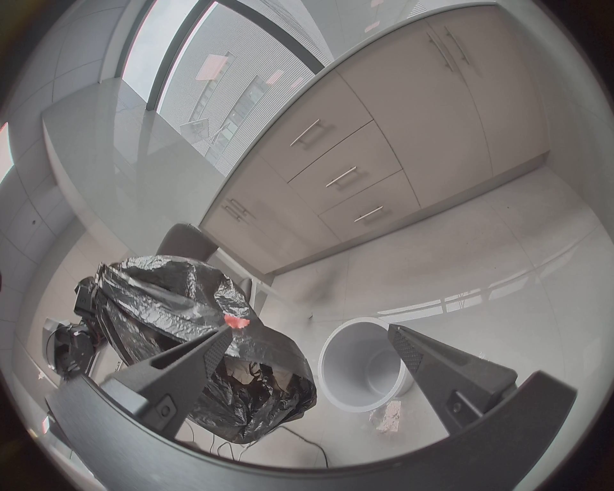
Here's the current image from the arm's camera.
<question>the point at (x=341, y=290) or the point at (x=342, y=373) nearer to camera
[A] the point at (x=341, y=290) [B] the point at (x=342, y=373)</question>
<answer>[B]</answer>
<question>the point at (x=296, y=130) or the point at (x=332, y=180) nearer to camera
[A] the point at (x=296, y=130) [B] the point at (x=332, y=180)</question>
<answer>[A]</answer>
<question>the point at (x=339, y=332) or the point at (x=321, y=337) nearer to camera
[A] the point at (x=339, y=332) [B] the point at (x=321, y=337)</question>
<answer>[A]</answer>
<question>Distance of the point at (x=341, y=290) relative to the point at (x=321, y=337)?
[A] 18 cm [B] 27 cm [C] 40 cm [D] 12 cm</question>
<answer>[B]</answer>
<question>Tell me the distance between the camera and the point at (x=197, y=183).
[A] 197 cm [B] 118 cm</question>
<answer>[B]</answer>
<question>Report the point-to-point distance between the point at (x=332, y=180) and the point at (x=296, y=130).
[A] 25 cm [B] 36 cm [C] 76 cm [D] 52 cm</question>
<answer>[A]</answer>
